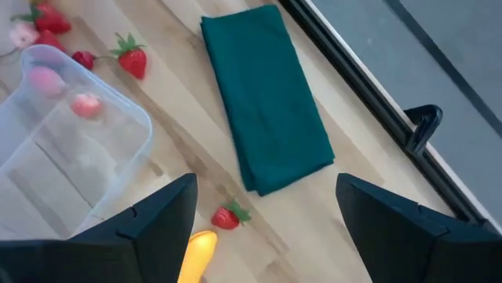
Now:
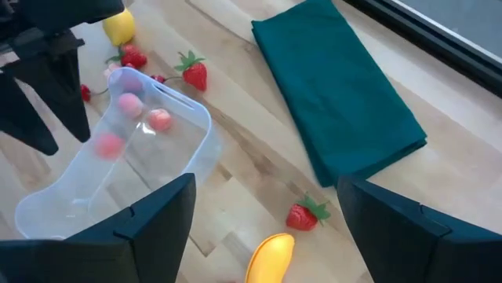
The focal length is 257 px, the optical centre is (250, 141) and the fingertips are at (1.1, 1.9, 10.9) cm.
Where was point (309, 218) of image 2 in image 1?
[232, 219]
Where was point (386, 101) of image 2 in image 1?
[310, 122]
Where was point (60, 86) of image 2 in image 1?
out of view
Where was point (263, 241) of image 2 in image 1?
[192, 237]
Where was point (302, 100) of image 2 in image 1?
[241, 109]
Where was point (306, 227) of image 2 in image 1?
[229, 227]
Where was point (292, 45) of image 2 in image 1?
[239, 52]
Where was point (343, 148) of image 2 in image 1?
[270, 160]
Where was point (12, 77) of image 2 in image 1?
out of view
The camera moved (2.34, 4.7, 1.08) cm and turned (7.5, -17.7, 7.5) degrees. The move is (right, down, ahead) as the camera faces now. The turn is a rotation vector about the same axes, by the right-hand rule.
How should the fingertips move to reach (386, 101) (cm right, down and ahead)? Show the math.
Same point in image 1: (310, 122)
Lens distortion: small
With the camera's turn undone = (310, 122) rotated by (-7.5, 17.7, -7.5) degrees = (402, 141)
Parallax in y = 141 - 101 = 40 px
Pixels from centre = 141 - 141 = 0 px
Depth = (focal length × move down - pixels from centre × move ahead) / parallax = (257 × 4.7 - 0 × 1.08) / 40 = (1207.9 - 0) / 40 = 1207.9 / 40 = 30.2 cm
Right of the camera ≈ 16.2 cm
Down from the camera ≈ -4.8 cm
From the fingertips = (right, down, depth) - fingertips = (16.2, -4.8, 30.2) - (1.1, 1.9, 10.9) = (15.1, -6.7, 19.3) cm
Would the fingertips close on that exact spot? no
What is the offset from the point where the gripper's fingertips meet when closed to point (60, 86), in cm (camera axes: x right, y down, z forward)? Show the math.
Same point in image 1: out of view, so can't triangulate
Depth ≈ 18.5 cm
Right of the camera ≈ -13.9 cm
Down from the camera ≈ -4.0 cm
From the fingertips = (right, down, depth) - fingertips = (-13.9, -4.0, 18.5) - (1.1, 1.9, 10.9) = (-15.0, -5.9, 7.6) cm
Would the fingertips close on that exact spot? no
